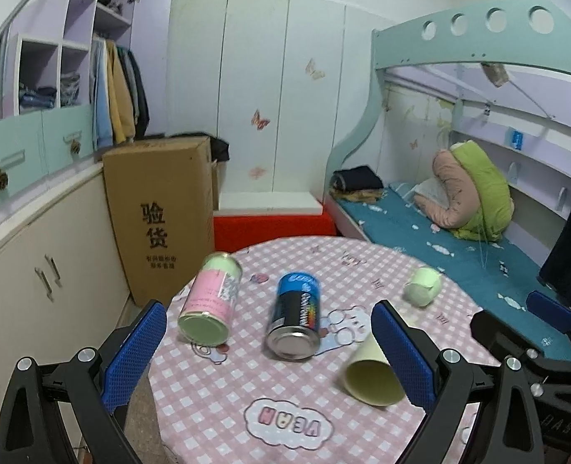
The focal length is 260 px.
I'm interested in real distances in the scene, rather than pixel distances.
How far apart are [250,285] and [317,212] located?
118.6 cm

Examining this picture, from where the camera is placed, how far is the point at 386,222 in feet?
4.58

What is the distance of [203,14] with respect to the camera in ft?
3.71

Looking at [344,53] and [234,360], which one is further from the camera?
[344,53]

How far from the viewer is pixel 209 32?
1207 mm

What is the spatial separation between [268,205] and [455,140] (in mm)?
1723

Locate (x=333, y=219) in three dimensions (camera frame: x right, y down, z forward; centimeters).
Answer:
(32.3, -8.0, 170.0)

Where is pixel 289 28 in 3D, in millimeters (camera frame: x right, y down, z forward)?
(52, -1323, 1286)

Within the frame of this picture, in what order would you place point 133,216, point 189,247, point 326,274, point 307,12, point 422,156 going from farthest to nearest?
point 422,156
point 307,12
point 189,247
point 133,216
point 326,274

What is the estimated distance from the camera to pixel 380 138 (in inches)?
68.92

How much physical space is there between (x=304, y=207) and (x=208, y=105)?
900mm

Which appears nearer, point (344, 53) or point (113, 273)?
point (113, 273)

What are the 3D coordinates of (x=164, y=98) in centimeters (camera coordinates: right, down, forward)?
(-73.9, -83.6, 130.9)

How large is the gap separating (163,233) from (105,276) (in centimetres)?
34.0

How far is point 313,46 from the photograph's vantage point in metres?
1.37

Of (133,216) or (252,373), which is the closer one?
(252,373)

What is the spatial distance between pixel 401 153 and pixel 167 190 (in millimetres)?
1716

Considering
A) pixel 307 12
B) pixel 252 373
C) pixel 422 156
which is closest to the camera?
pixel 252 373

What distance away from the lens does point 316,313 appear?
0.31 m

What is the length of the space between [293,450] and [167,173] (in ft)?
3.19

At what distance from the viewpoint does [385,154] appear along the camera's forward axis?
5.963ft

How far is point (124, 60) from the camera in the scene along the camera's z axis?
0.95 meters

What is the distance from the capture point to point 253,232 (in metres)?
1.48
